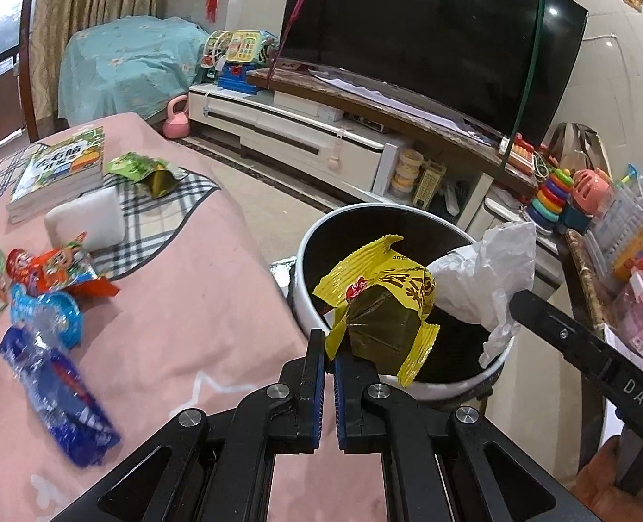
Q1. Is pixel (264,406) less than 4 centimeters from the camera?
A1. no

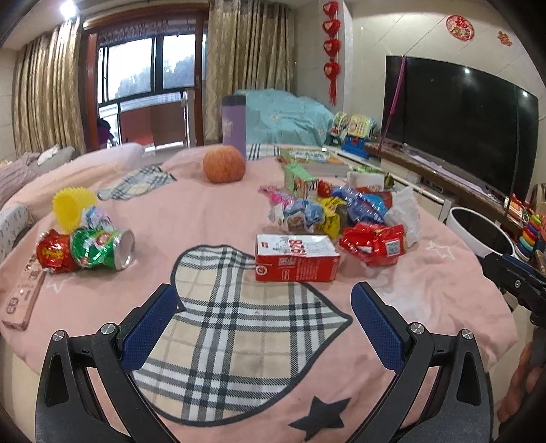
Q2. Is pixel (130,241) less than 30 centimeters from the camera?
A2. yes

